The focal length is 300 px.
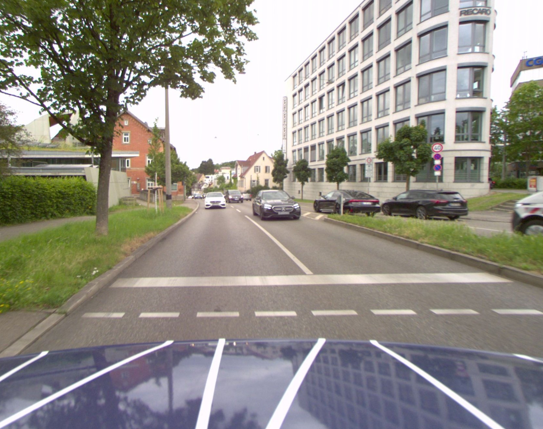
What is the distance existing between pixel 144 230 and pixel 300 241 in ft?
16.9

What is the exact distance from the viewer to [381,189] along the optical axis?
105ft

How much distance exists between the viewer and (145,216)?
1304 centimetres

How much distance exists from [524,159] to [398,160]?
24706mm

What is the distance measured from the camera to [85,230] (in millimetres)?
8427

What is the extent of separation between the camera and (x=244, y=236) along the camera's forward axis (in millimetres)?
10278

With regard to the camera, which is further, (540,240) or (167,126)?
(167,126)

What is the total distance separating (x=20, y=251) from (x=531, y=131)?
27.6 ft

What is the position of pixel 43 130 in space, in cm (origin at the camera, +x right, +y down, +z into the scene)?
(-2916, -1057, 3274)

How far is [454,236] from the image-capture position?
812 centimetres

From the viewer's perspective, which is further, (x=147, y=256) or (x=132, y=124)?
(x=132, y=124)

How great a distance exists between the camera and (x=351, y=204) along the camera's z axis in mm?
15939

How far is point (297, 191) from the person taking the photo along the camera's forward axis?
5365 centimetres

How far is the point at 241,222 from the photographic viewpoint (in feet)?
48.2

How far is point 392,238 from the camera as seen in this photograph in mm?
8975

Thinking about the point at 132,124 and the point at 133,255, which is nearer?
the point at 133,255

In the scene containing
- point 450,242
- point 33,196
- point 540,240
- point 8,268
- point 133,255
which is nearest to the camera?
point 540,240

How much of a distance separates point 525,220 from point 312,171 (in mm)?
43414

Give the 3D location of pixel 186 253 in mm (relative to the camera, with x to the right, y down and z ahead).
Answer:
(-2261, 1014, 7551)

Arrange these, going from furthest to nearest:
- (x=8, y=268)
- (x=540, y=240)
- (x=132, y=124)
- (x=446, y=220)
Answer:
(x=132, y=124)
(x=446, y=220)
(x=8, y=268)
(x=540, y=240)

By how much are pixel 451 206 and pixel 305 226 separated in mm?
6304

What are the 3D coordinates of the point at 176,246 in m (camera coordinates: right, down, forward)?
(-2.84, 0.93, 8.41)

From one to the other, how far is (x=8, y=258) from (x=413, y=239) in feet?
31.1
